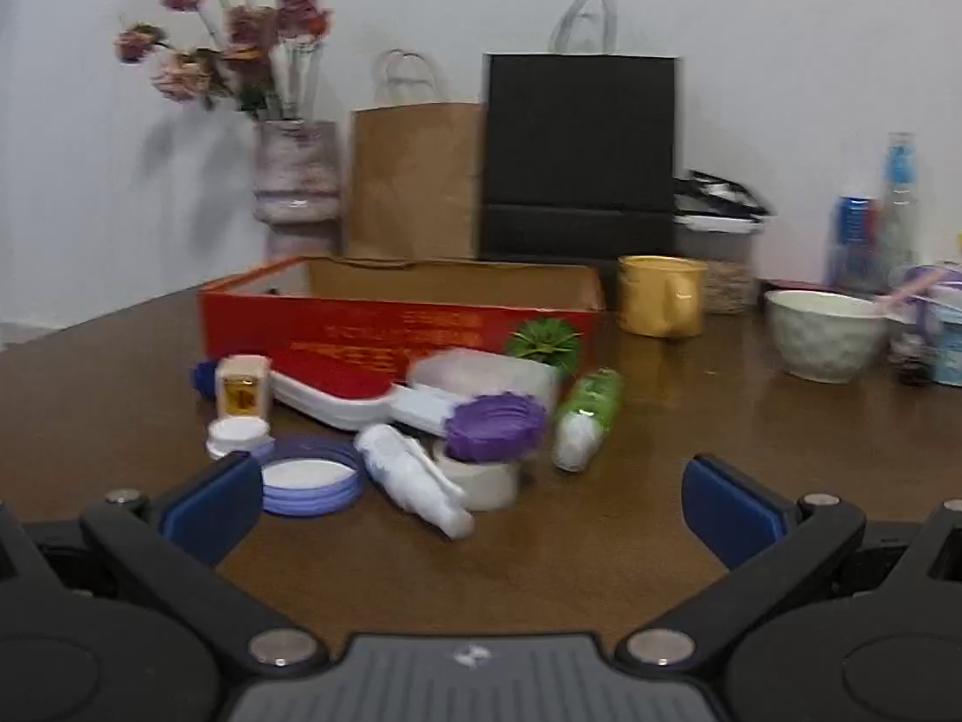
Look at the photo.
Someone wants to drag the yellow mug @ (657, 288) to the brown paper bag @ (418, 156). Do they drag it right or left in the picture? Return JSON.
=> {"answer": "left"}
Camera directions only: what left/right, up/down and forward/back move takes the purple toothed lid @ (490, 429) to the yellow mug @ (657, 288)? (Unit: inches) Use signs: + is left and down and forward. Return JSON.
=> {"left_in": -7.3, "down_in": -3.2, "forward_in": 13.2}
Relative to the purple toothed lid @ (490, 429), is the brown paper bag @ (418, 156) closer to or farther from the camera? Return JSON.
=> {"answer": "farther"}
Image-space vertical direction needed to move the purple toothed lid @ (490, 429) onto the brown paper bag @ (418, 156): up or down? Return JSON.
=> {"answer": "up"}
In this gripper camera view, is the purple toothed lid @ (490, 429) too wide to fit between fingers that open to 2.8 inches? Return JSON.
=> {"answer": false}
